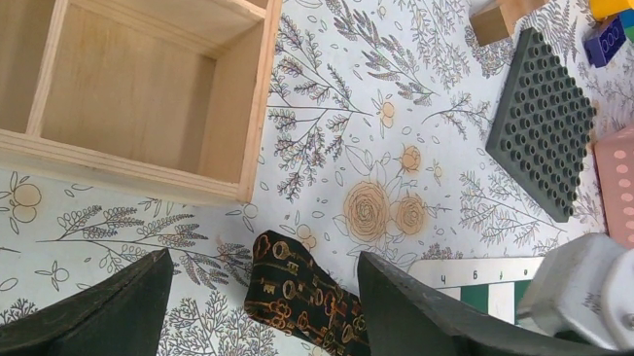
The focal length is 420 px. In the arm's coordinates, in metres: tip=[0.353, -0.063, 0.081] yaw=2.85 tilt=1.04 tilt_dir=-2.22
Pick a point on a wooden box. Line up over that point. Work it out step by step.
Wooden box: at (82, 77)
Spot straight below the gripper: (191, 253)
Error right in the picture ≈ -0.055 m
Error up in the picture ≈ 0.078 m
Picture right, in the arm's axes = (cos(yaw), sin(yaw)) = (cos(2.85), sin(2.85)) = (-0.958, 0.287)
Picture up, in the arm's axes = (-sin(yaw), cos(yaw)) = (-0.287, -0.958)
Move = error right * picture right + error up * picture up = -0.055 * (-0.958, 0.287) + 0.078 * (-0.287, -0.958) = (0.030, -0.091) m
New position = tip + move = (0.353, -0.063) + (0.030, -0.091) = (0.383, -0.154) m
Distance to move = sqrt(0.030^2 + (-0.091)^2) = 0.096 m
Lined up to begin with (within 0.02 m)? 0.096 >= 0.02, so no
